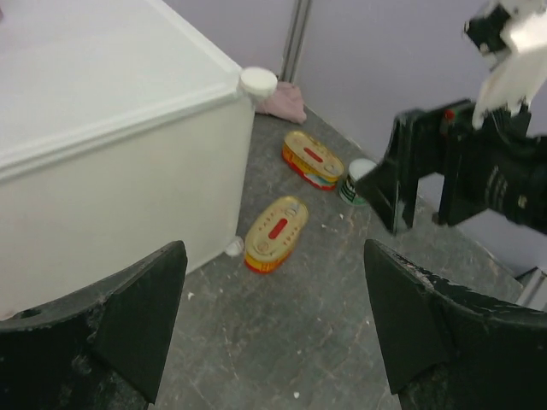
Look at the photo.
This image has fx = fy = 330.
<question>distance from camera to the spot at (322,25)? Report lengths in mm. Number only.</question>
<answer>763</answer>
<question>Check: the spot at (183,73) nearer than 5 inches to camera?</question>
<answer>No</answer>
